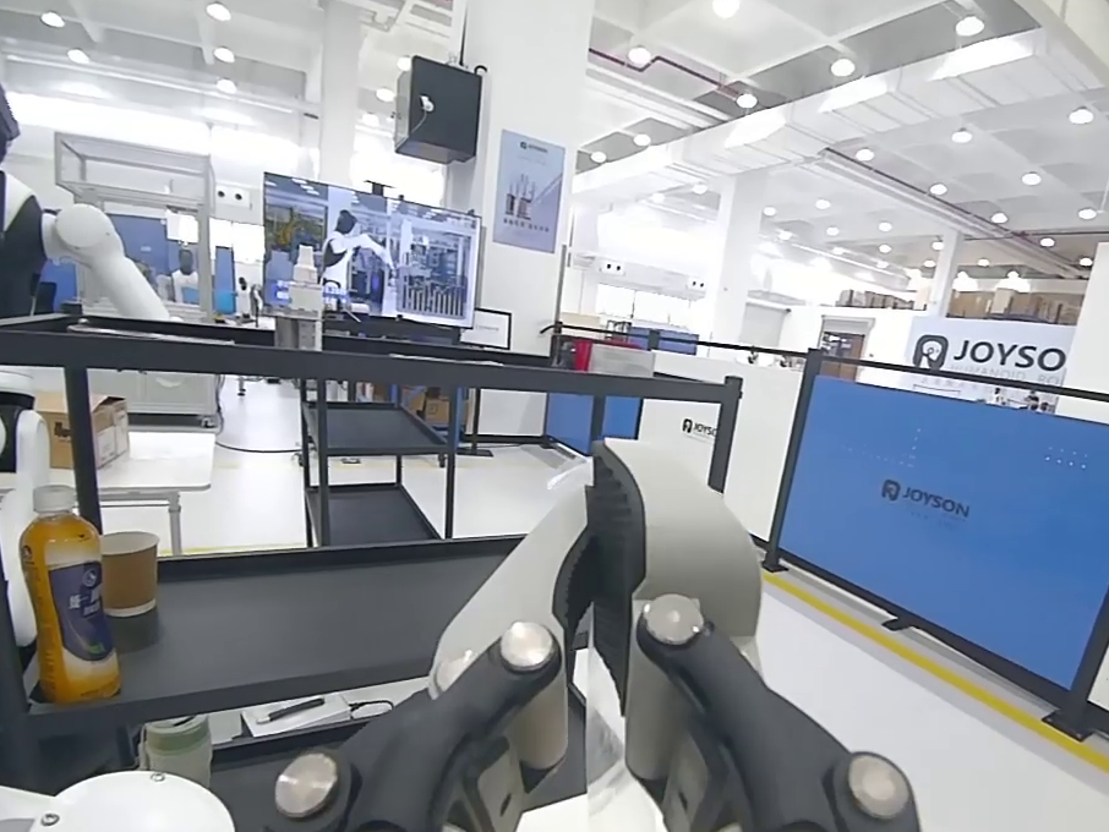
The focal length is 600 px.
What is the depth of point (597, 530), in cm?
11.1
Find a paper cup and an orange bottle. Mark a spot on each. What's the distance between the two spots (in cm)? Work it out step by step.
Paper cup: pixel (131, 569), depth ~ 66.8 cm
Orange bottle: pixel (74, 592), depth ~ 51.5 cm
Offset across the image ~ 7.0 cm
Depth offset = 66.8 - 51.5 = 15.3 cm
Distance = sqrt(offset across the image**2 + depth offset**2) = sqrt(7.0**2 + 15.3**2) = 16.8 cm
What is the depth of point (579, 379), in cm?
69.0
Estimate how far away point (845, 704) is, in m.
1.971
